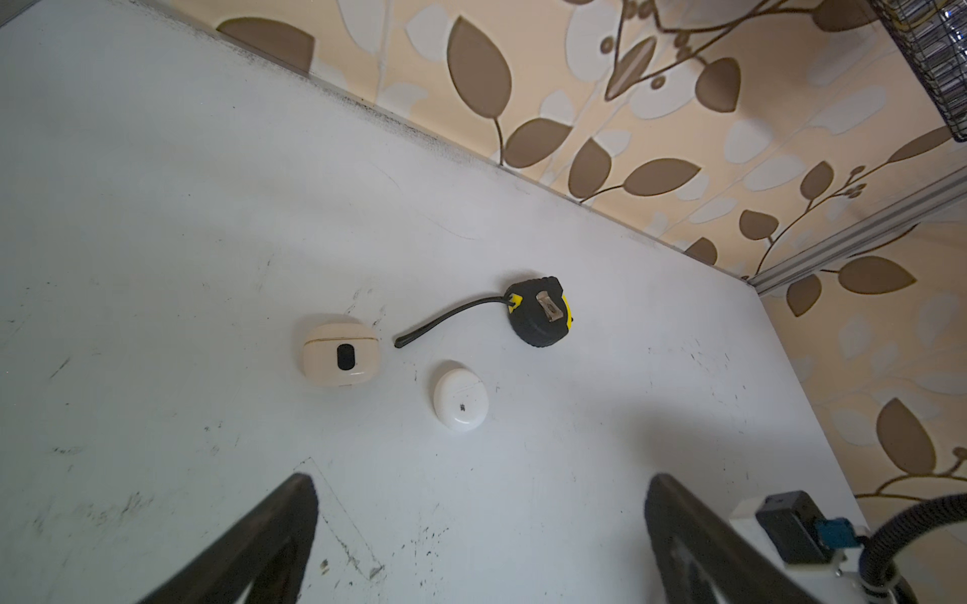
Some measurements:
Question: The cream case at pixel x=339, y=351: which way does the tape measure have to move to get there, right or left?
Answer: Left.

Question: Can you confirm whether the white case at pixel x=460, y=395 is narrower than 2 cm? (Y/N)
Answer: N.

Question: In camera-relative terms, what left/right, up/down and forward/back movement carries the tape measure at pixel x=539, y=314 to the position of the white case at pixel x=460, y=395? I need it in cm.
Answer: 7.8 cm left, 6.2 cm down and 6.9 cm back.

